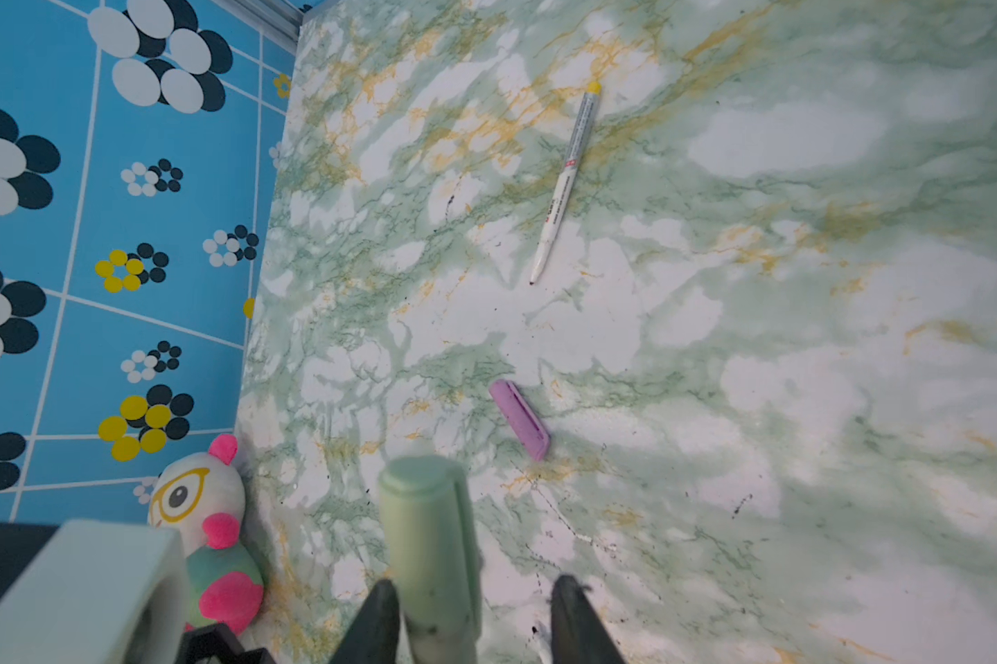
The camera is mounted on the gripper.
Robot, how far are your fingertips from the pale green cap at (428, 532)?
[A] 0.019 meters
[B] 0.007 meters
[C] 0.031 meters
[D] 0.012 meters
[C] 0.031 meters
